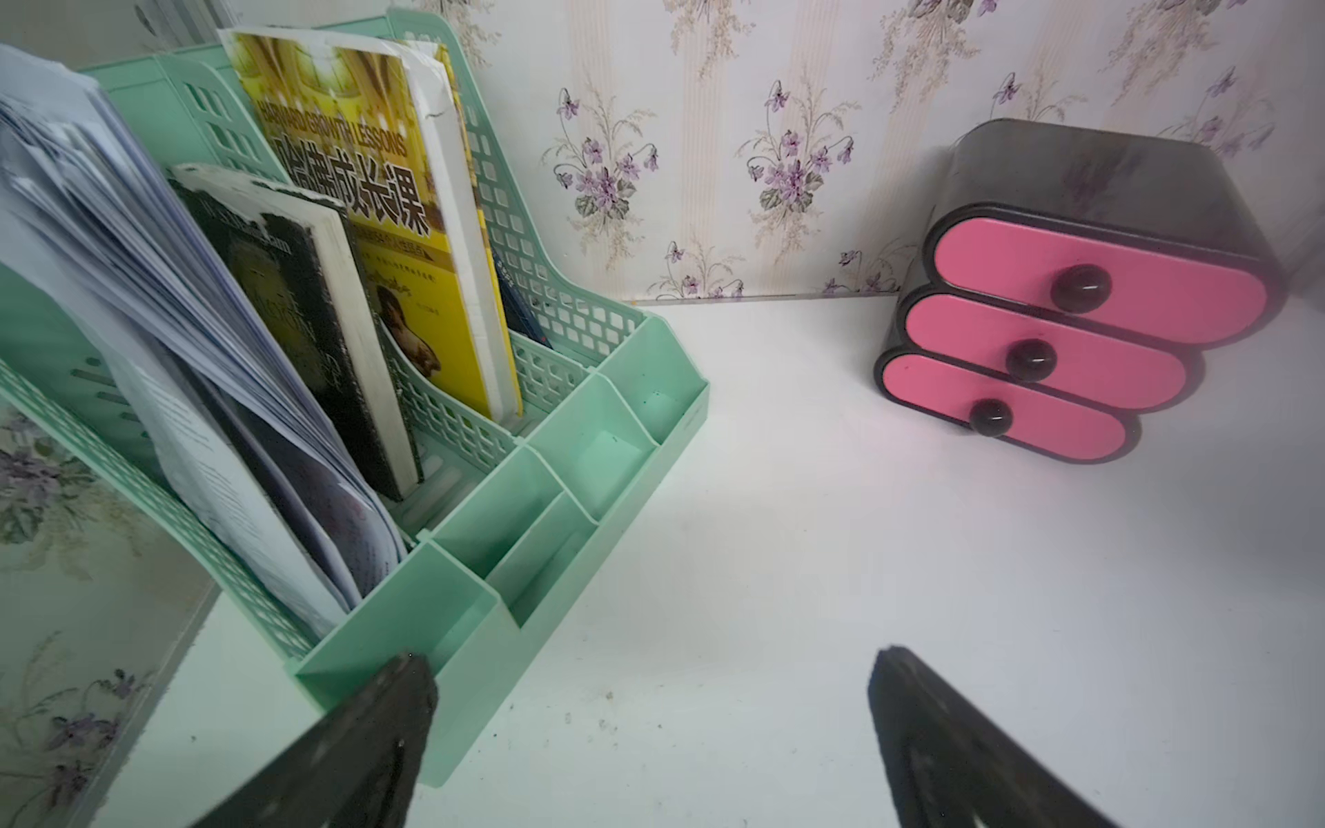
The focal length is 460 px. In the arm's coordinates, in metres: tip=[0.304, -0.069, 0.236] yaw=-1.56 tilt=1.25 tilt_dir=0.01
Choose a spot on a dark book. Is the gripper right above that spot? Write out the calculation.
Dark book: at (300, 323)
Spot straight below the gripper: (658, 813)
Offset right in the image ≈ -0.235 m
Offset up in the image ≈ 0.225 m
Image right, in the arm's axes = (cos(yaw), sin(yaw)) = (cos(-1.56), sin(-1.56)) = (0.011, -1.000)
Image up, in the arm's axes = (-sin(yaw), cos(yaw)) = (1.000, 0.011)
Move = offset right * image right + offset up * image up = -0.235 * (0.011, -1.000) + 0.225 * (1.000, 0.011) = (0.222, 0.237) m
New position = tip + move = (0.304, -0.069) + (0.222, 0.237) = (0.526, 0.168) m
Length of the move = sqrt(0.222^2 + 0.237^2) = 0.325 m
Lined up (within 0.02 m)? 0.325 >= 0.02, so no
